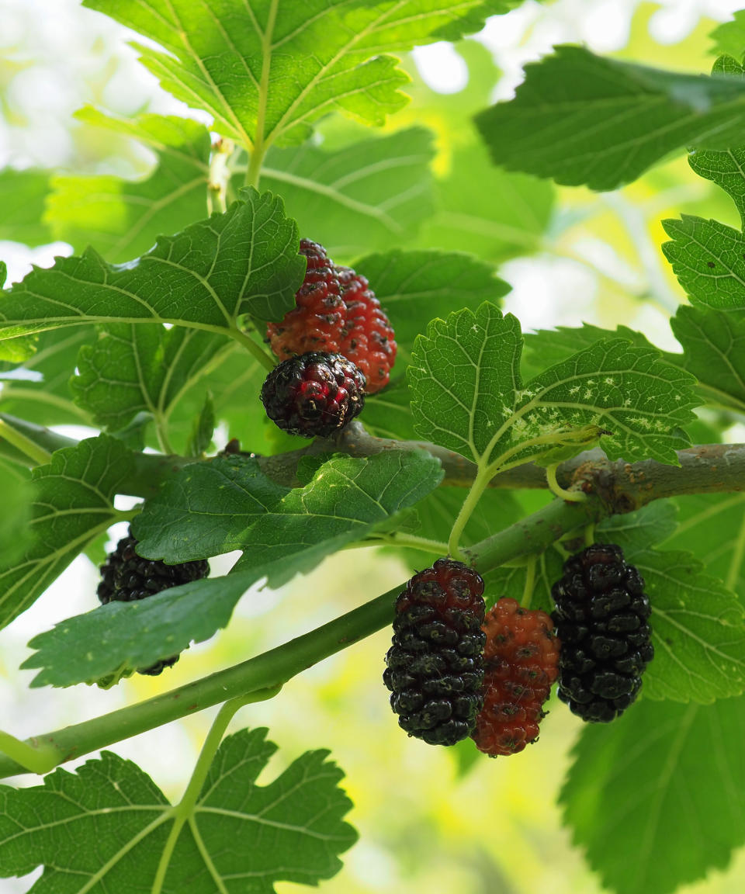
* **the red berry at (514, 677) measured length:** 2.0 centimetres
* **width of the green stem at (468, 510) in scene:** 0.2 centimetres
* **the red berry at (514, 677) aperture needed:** 1.0 centimetres
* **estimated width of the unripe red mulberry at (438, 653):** 1.2 centimetres
